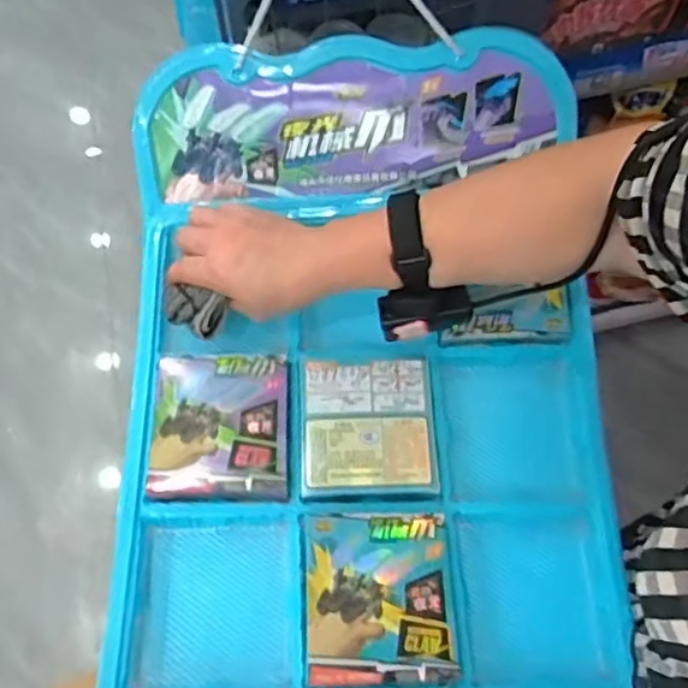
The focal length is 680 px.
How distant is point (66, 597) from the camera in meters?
1.475

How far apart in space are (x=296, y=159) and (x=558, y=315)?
264 mm

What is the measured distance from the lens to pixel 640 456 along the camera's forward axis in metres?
1.492

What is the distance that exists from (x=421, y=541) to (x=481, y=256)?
209 mm

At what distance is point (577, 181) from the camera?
41.8 cm

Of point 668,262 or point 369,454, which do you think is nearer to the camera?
point 668,262

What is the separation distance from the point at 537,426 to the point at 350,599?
0.722ft

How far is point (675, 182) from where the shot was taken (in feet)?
1.160

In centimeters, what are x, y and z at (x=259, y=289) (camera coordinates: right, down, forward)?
(-6.3, -4.1, 50.8)

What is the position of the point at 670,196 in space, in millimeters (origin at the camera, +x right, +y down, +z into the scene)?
(171, -77, 358)

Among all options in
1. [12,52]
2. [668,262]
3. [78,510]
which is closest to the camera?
[668,262]

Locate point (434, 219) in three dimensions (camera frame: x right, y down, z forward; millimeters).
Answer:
(61, -84, 461)

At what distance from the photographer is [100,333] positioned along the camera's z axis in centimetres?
178.5

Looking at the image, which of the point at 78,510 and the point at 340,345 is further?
the point at 78,510

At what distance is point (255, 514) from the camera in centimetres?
52.5

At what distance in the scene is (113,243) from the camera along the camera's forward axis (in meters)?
1.847

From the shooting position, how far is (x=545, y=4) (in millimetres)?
774

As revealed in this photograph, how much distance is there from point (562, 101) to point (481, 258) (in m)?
0.206

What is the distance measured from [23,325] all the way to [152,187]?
130.1 cm

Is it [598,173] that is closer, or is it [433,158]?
[598,173]

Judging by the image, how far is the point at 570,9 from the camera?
2.602 feet

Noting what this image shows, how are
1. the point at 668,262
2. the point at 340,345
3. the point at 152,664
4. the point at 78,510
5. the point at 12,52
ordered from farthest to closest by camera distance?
the point at 12,52 → the point at 78,510 → the point at 340,345 → the point at 152,664 → the point at 668,262

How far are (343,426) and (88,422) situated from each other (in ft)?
4.396
